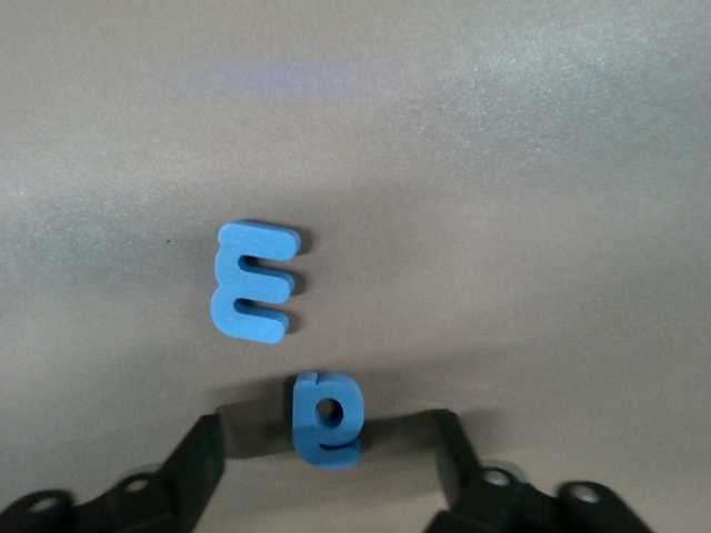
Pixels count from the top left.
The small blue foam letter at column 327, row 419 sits 0.146 m from the camera.
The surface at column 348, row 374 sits 0.145 m from the camera.
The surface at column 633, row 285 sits 0.136 m from the camera.
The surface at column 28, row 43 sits 0.125 m from the camera.
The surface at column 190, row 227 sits 0.136 m from the camera.
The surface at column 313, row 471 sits 0.154 m from the camera.
